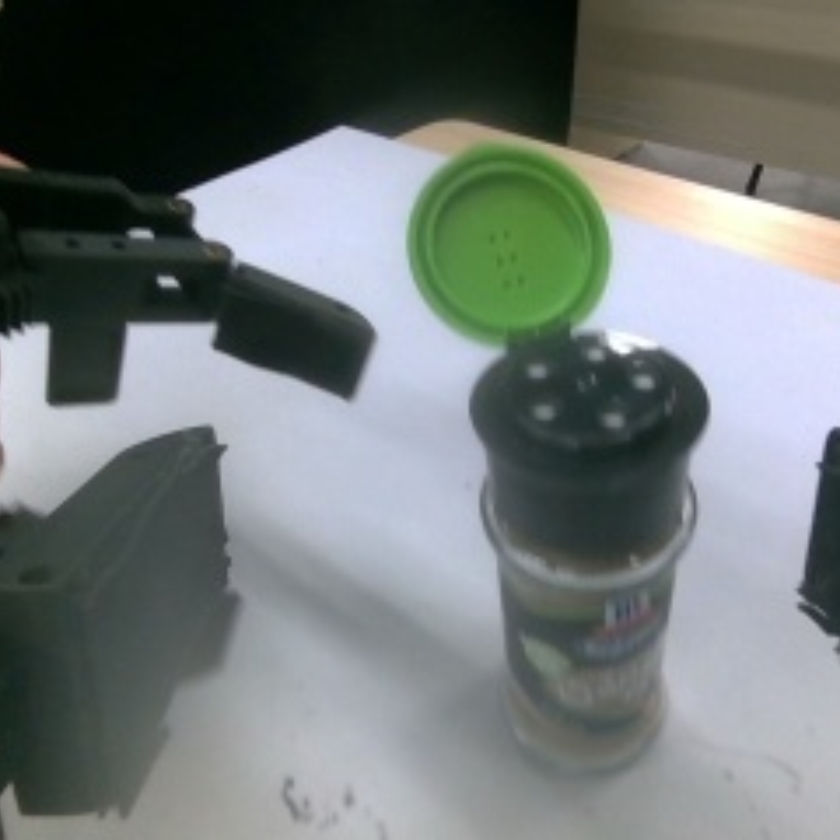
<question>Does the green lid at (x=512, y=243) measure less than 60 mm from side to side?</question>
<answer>Yep.</answer>
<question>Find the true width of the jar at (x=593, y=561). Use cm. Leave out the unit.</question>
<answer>3.5</answer>
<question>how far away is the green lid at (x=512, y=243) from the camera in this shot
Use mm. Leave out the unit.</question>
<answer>155</answer>
